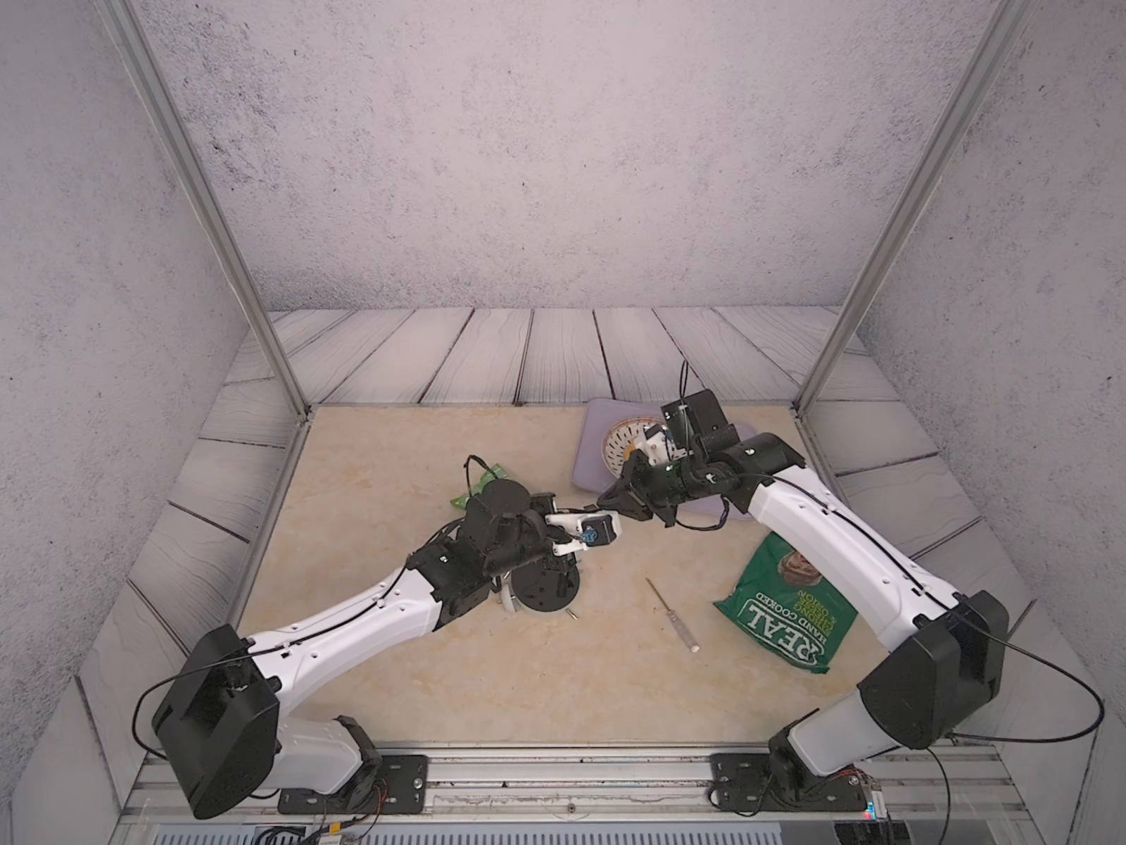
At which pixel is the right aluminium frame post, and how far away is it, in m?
(1011, 14), 0.706 m
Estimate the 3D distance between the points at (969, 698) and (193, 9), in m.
1.180
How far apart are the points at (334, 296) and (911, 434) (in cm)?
109.9
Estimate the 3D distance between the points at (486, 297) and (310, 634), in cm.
76.2
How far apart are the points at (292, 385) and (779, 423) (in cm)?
110.9
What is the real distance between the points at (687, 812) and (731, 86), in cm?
104.5
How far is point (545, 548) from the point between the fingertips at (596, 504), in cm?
14.4
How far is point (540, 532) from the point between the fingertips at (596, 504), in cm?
14.5
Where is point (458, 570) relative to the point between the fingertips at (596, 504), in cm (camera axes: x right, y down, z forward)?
-17.9, 5.2, -18.4
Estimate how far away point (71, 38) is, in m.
0.652
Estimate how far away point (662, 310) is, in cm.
108.5
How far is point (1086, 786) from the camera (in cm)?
64.8
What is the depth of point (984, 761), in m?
0.777
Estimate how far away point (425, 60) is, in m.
0.766
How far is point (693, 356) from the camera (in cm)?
116.9
